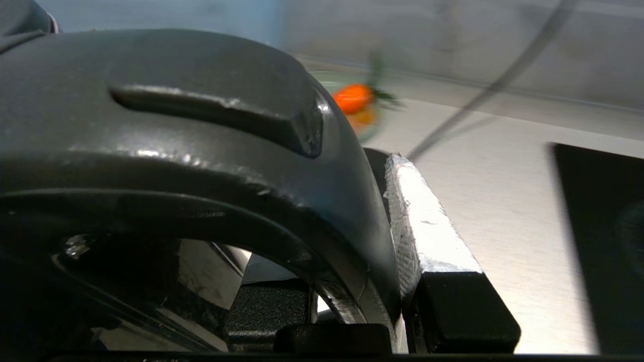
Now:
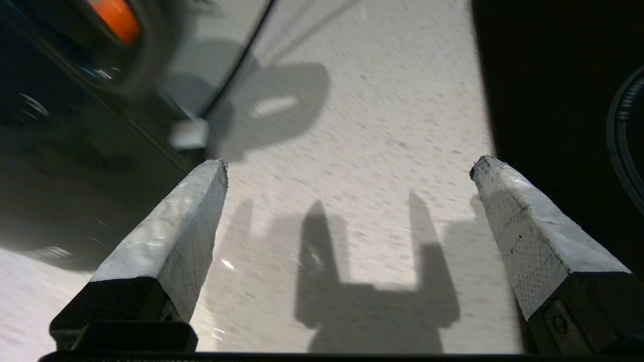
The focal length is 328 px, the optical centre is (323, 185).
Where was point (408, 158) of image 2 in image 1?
[524, 228]
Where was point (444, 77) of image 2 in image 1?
[540, 191]
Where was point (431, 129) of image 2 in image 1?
[535, 217]
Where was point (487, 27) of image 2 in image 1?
[562, 171]
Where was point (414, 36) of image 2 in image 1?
[520, 165]
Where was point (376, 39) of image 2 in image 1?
[497, 160]
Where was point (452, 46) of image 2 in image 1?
[543, 176]
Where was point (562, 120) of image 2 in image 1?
[605, 228]
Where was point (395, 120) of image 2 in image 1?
[514, 208]
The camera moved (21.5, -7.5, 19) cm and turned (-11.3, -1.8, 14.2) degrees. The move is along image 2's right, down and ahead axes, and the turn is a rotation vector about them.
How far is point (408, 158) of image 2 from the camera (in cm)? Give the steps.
Match in image 1: (524, 228)
Lens distortion: small
Corrected for the turn = (524, 228) rotated by (11.3, 1.8, -14.2) degrees = (537, 110)
Shift in x = 537 − 408 = 129 px
Pixels from centre = 537 − 323 = 214 px
Depth = (focal length × move right − pixels from centre × move ahead) ÷ shift = (328 × 21.5 − 214 × 19) ÷ 129 = (7052 − 4066) ÷ 129 = 2986 ÷ 129 = 23.1 cm
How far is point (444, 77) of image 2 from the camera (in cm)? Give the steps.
Match in image 1: (540, 191)
Lens distortion: small
Corrected for the turn = (540, 191) rotated by (11.3, 1.8, -14.2) degrees = (549, 67)
Shift in x = 549 − 444 = 105 px
Pixels from centre = 549 − 323 = 226 px
Depth = (focal length × move right − pixels from centre × move ahead) ÷ shift = (328 × 21.5 − 226 × 19) ÷ 105 = (7052 − 4294) ÷ 105 = 2758 ÷ 105 = 26.3 cm
